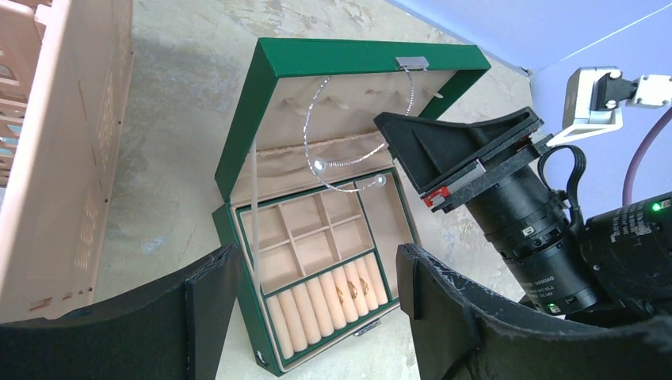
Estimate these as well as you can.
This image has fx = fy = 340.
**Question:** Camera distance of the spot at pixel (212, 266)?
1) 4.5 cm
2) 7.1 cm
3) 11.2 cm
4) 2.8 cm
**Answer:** 3

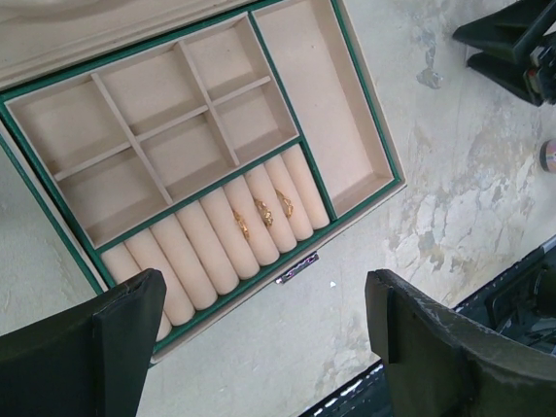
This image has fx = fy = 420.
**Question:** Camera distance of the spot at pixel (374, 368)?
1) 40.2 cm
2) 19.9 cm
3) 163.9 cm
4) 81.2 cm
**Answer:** 1

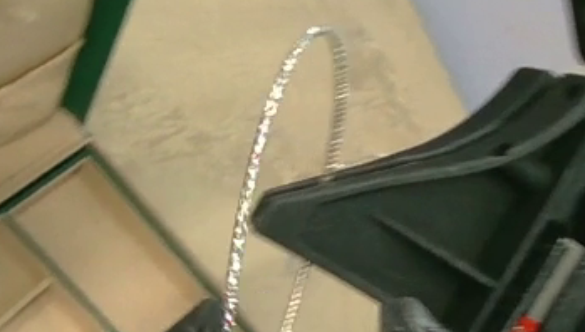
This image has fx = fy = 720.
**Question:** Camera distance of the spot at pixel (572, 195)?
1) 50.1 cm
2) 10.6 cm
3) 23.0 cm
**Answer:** 3

